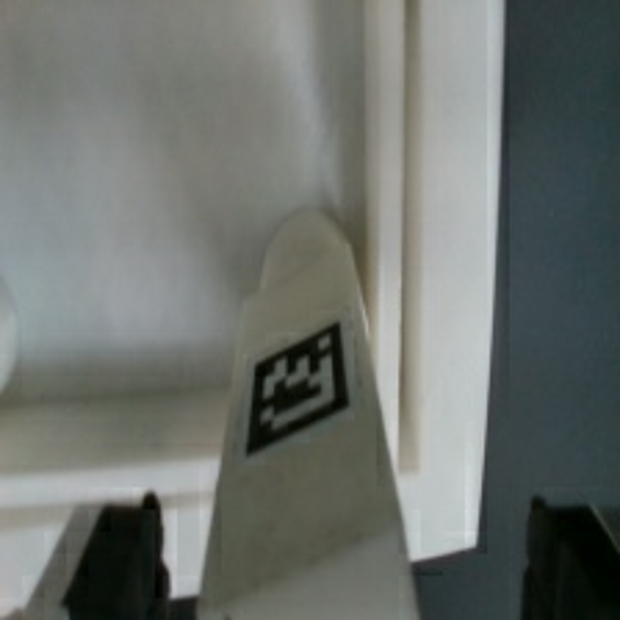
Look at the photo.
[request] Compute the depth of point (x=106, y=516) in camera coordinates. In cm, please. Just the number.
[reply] 7.7
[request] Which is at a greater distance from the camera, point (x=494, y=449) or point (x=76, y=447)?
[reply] point (x=494, y=449)
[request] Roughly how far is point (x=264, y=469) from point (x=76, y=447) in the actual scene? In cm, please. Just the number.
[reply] 9.7
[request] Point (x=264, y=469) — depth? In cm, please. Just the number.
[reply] 7.4
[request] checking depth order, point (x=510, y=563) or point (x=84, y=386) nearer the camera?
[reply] point (x=84, y=386)
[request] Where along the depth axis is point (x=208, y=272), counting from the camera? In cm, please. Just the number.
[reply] 14.8
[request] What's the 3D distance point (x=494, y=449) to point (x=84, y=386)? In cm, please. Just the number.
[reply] 15.3
